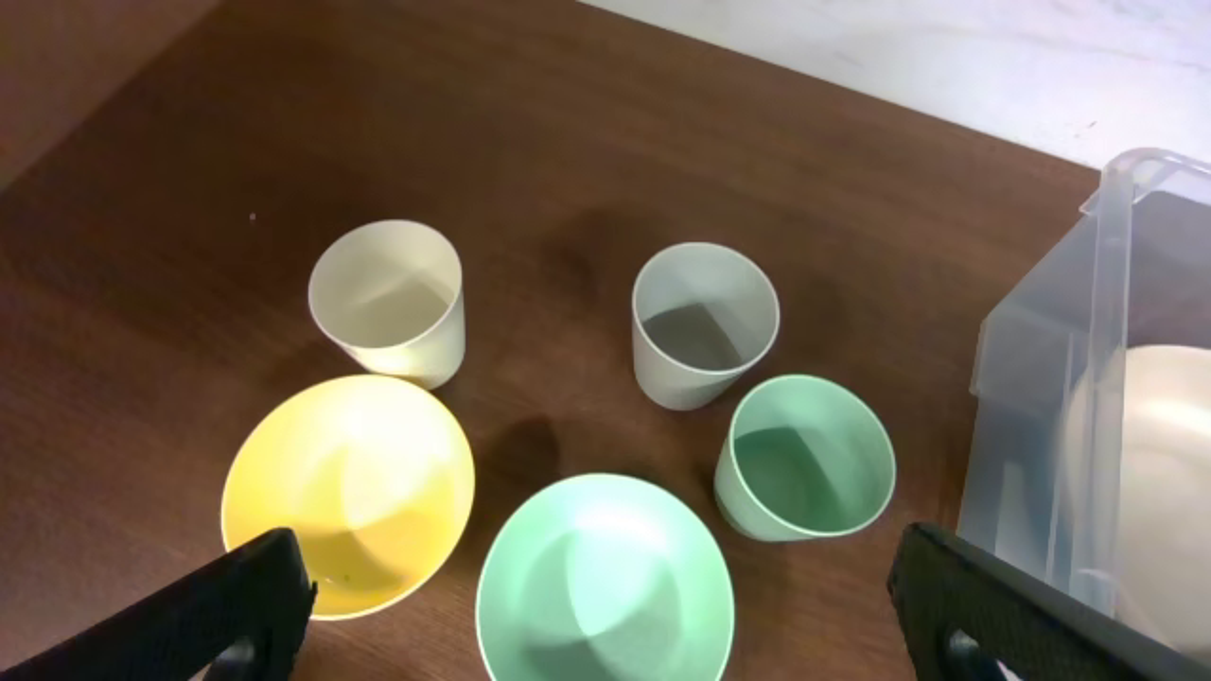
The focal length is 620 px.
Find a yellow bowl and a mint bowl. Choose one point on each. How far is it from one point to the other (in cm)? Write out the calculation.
Yellow bowl: at (349, 494), depth ≈ 34.5 cm
Mint bowl: at (604, 579), depth ≈ 33.2 cm
Offset in the image plane ≈ 15.0 cm
Depth offset = 34.5 - 33.2 = 1.3 cm
Total distance = sqrt(offset in the image plane^2 + depth offset^2) = sqrt(15.0^2 + 1.3^2) = 15.1 cm
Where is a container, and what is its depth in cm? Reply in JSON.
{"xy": [1060, 360], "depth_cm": 28.6}
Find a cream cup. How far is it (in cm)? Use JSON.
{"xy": [388, 299], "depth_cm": 36.3}
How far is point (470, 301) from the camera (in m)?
0.41
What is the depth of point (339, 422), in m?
0.34
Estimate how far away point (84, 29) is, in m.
0.49
